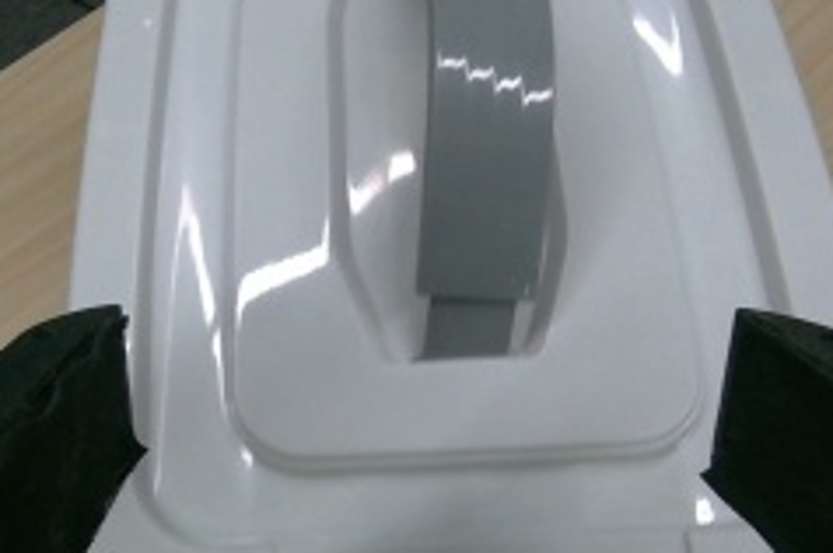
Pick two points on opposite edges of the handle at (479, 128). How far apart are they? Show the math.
Actual size ≈ 2.4 cm
Endpoints: (428, 131), (550, 125)
Size in pixels = √((550 − 428)² + (131 − 125)²) = 122 px
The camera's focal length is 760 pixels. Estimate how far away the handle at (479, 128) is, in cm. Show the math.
Depth = focal length × actual size / size in pixels = 760 × 2.4 / 122 = 15.0 cm
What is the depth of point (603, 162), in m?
0.18
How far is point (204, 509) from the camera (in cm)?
15.8
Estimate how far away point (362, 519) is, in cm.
15.7
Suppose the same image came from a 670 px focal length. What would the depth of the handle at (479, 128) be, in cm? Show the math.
Depth = focal length × actual size / size in pixels = 670 × 2.4 / 122 = 13.2 cm
